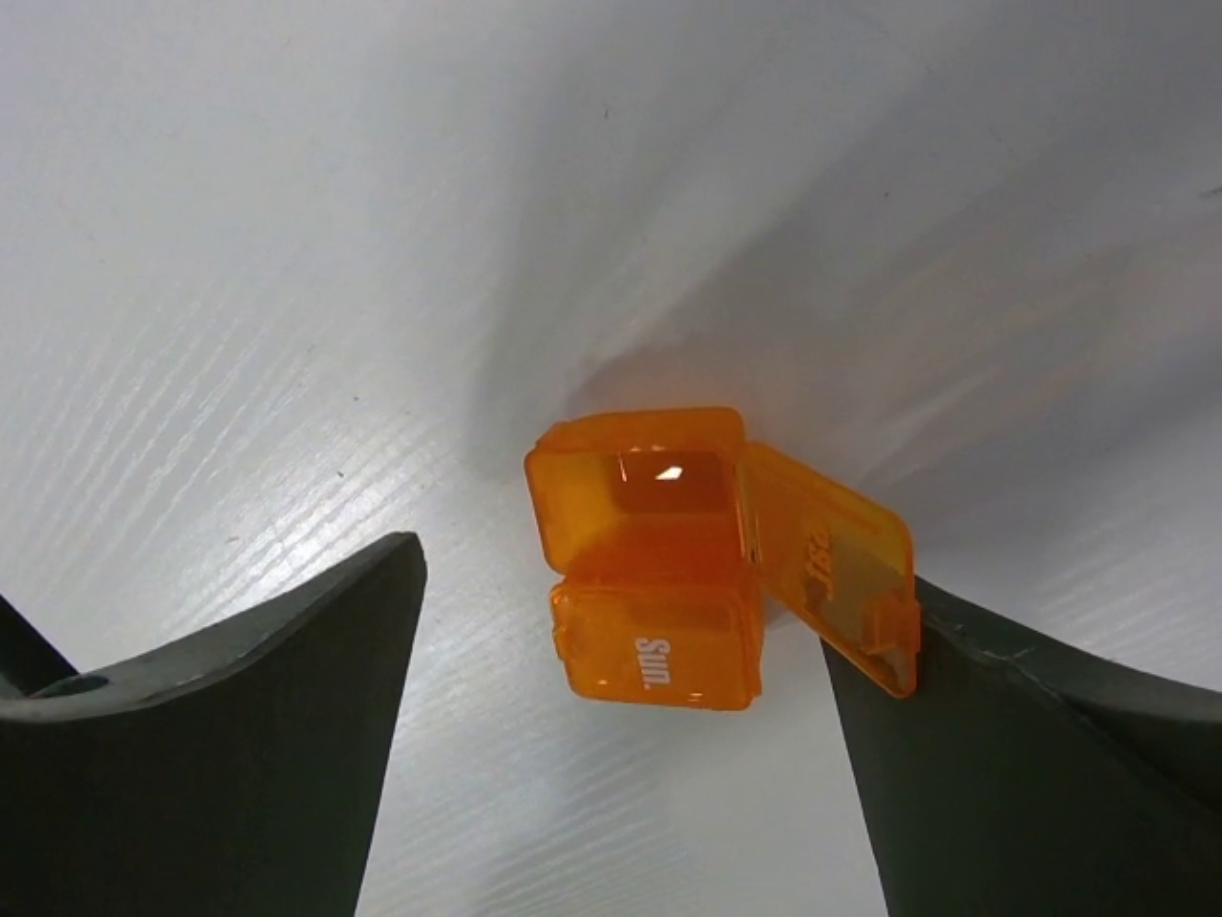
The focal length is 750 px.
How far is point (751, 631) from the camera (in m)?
0.131
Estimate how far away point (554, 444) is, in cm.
13.9
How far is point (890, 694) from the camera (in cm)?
10.5
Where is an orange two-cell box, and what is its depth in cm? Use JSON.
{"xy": [676, 520], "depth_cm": 13.7}
